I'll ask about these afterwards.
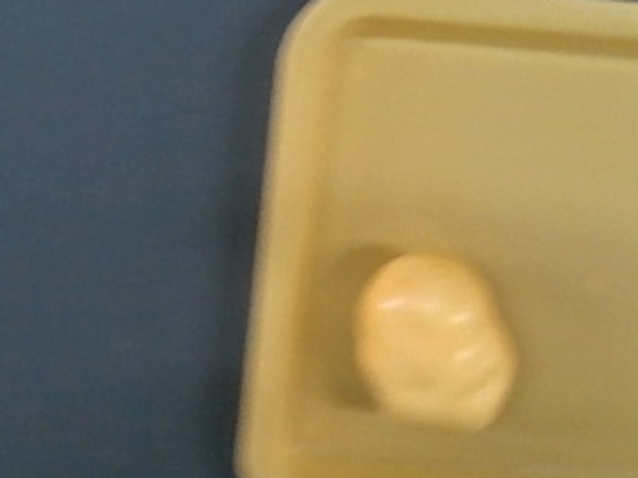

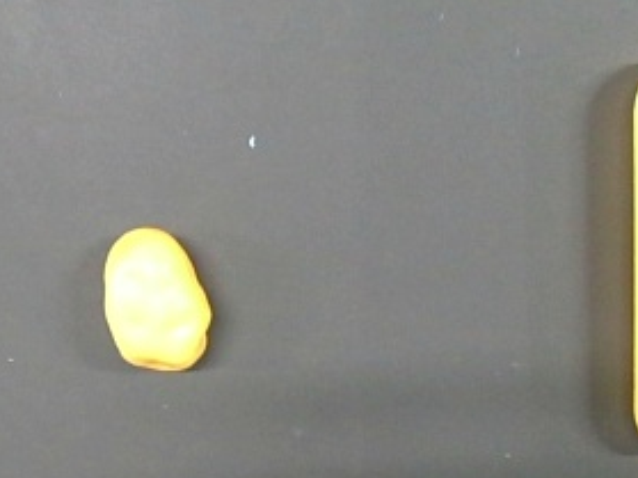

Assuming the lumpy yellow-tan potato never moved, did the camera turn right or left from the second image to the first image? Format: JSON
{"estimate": "left"}
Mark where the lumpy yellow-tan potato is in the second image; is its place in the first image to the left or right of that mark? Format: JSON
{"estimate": "right"}
